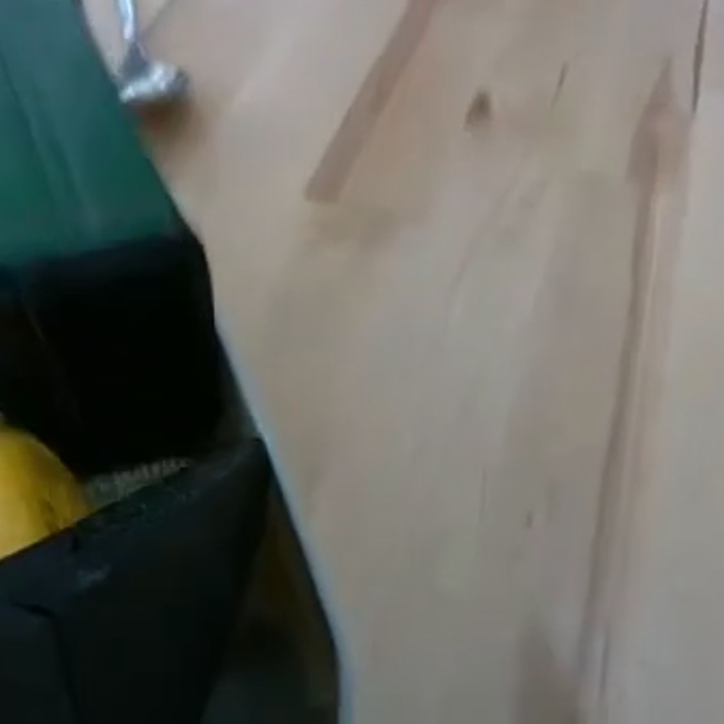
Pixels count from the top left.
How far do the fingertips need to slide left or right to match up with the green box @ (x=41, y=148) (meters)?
0.065 meters to the left, approximately.
